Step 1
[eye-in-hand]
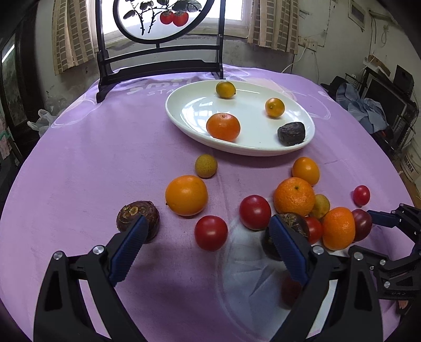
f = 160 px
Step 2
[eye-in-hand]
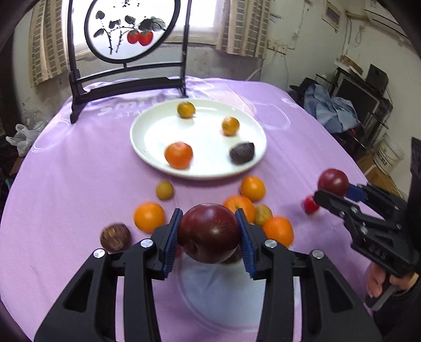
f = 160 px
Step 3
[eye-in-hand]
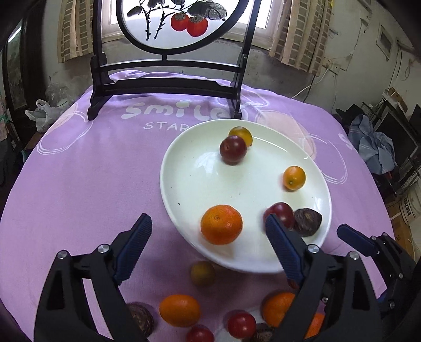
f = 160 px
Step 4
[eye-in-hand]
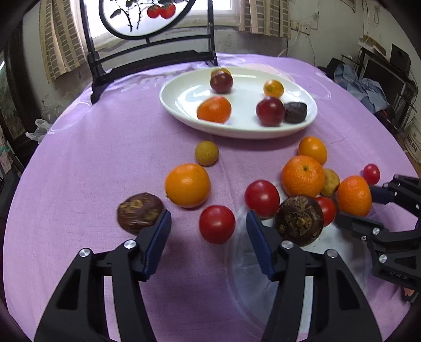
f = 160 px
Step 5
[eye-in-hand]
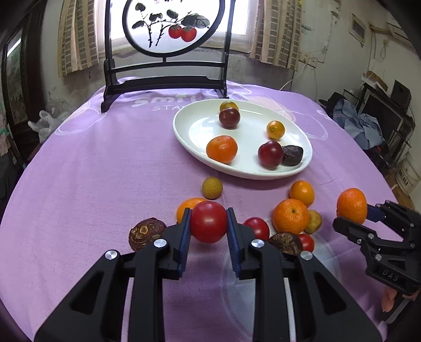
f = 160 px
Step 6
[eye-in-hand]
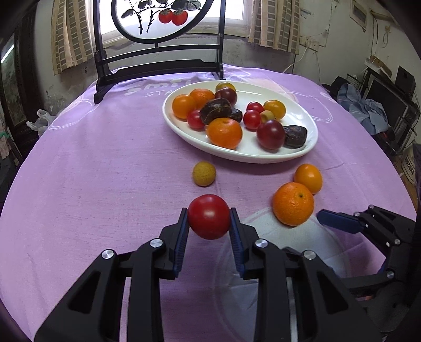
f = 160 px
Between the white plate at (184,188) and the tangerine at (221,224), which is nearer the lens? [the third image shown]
the tangerine
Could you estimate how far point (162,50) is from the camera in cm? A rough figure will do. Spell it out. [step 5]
thirty-four centimetres
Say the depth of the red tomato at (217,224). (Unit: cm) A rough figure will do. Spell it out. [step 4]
eleven centimetres
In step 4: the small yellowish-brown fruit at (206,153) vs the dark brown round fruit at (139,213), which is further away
the small yellowish-brown fruit
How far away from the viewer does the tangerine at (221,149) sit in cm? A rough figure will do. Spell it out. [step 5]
twenty-one centimetres
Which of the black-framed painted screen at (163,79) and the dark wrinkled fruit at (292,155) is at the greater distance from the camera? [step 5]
the black-framed painted screen
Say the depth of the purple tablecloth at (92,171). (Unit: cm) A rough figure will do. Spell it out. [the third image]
twenty centimetres
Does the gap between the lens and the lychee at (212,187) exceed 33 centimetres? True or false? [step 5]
false
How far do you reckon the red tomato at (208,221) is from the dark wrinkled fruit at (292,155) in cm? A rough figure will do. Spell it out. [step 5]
nineteen centimetres
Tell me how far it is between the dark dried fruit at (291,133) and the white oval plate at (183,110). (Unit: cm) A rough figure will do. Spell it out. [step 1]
eighteen centimetres
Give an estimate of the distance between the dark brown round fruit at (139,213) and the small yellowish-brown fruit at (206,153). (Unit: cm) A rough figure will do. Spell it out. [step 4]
nine centimetres
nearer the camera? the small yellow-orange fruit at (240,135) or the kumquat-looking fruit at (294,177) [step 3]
the kumquat-looking fruit
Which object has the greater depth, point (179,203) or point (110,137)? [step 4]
point (110,137)
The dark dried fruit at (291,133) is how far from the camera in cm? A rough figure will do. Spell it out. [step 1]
twenty centimetres
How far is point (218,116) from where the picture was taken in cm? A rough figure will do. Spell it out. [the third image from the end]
eighteen centimetres
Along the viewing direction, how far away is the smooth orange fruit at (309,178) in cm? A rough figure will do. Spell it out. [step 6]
sixteen centimetres
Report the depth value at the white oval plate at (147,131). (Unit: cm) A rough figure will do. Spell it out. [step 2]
thirty centimetres
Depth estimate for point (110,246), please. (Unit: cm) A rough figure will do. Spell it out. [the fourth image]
twelve centimetres
